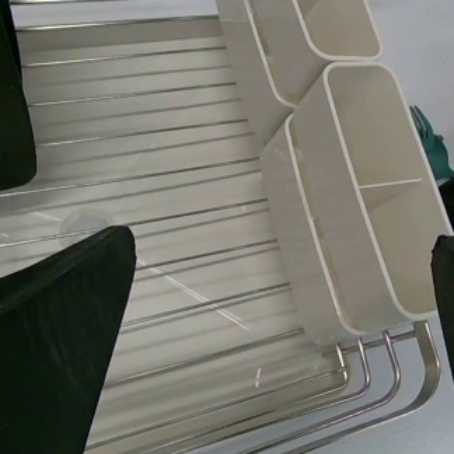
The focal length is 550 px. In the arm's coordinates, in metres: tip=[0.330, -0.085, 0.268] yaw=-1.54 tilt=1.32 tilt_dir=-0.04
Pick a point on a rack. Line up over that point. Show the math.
Rack: at (220, 393)
Going straight down, the gripper lands at: (191, 352)
Offset right in the image ≈ 0.021 m
Offset up in the image ≈ -0.024 m
Image right, in the arm's axes = (cos(yaw), sin(yaw)) = (cos(-1.54), sin(-1.54)) = (0.031, -1.000)
Image up, in the arm's axes = (-sin(yaw), cos(yaw)) = (1.000, 0.031)
Move = offset right × image right + offset up × image up = 0.021 × (0.031, -1.000) + (-0.024) × (1.000, 0.031) = (-0.023, -0.022) m
Target = tip + move = (0.330, -0.085) + (-0.023, -0.022) = (0.307, -0.107) m
Distance to move = √((-0.023)² + (-0.022)²) = 0.032 m
Lined up to begin with (within 0.02 m)? 0.032 ≥ 0.02, so no
